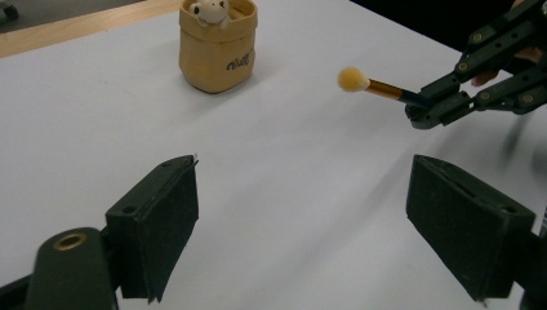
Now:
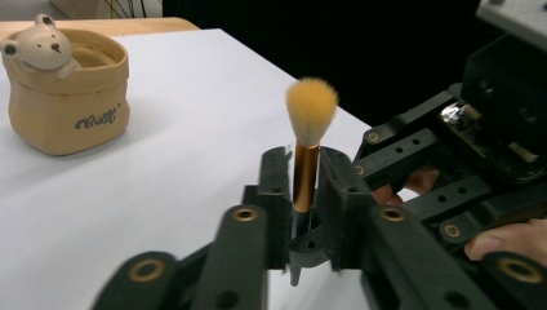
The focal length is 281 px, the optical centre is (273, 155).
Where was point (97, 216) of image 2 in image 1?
[251, 132]
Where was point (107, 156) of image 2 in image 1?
[245, 93]
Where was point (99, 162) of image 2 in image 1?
[241, 96]
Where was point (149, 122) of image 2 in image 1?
[266, 65]
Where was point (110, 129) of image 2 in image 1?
[245, 71]
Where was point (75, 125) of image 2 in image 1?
[226, 67]
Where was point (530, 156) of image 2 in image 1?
out of view
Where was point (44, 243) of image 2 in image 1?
[225, 148]
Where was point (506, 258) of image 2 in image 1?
on the gripper
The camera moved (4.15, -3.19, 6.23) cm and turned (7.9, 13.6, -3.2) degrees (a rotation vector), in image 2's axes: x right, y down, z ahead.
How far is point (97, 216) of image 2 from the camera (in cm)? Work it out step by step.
In image 1: (251, 132)
Lens distortion: small
With the camera's turn undone = (251, 132) rotated by (-7.9, -13.6, 3.2) degrees = (182, 168)
Shift in x = 182 - 97 = 85 px
Pixels from centre = 182 - 273 = -91 px
Depth = (focal length * move right - pixels from centre * move ahead) / shift = (281 * 4.15 - (-91) * 6.23) / 85 = (1166.15 - (-566.93)) / 85 = 1733.08 / 85 = 20.4 cm
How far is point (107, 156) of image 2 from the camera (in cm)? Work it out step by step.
In image 1: (245, 93)
Lens distortion: small
With the camera's turn undone = (245, 93) rotated by (-7.9, -13.6, 3.2) degrees = (179, 127)
Shift in x = 179 - 107 = 72 px
Pixels from centre = 179 - 273 = -94 px
Depth = (focal length * move right - pixels from centre * move ahead) / shift = (281 * 4.15 - (-94) * 6.23) / 72 = (1166.15 - (-585.62)) / 72 = 1751.77 / 72 = 24.3 cm
